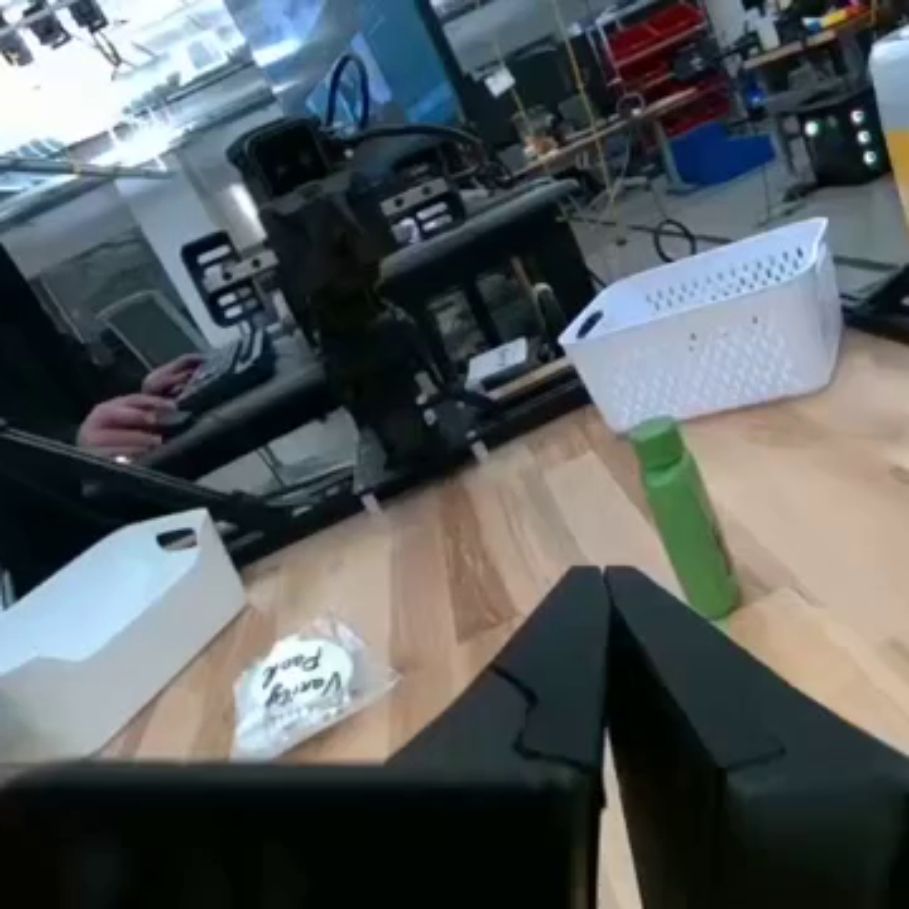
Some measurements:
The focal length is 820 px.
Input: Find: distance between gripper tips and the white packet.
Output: 0.380 m
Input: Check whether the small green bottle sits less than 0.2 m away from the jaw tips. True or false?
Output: false
